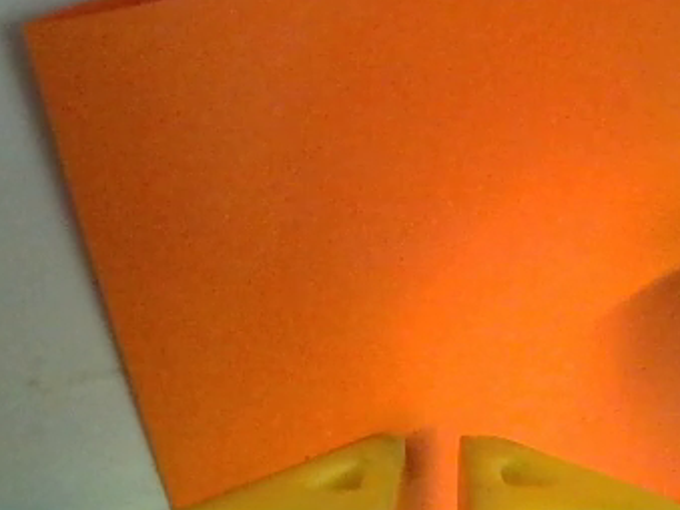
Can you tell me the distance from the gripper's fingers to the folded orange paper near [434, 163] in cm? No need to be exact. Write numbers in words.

Four centimetres.

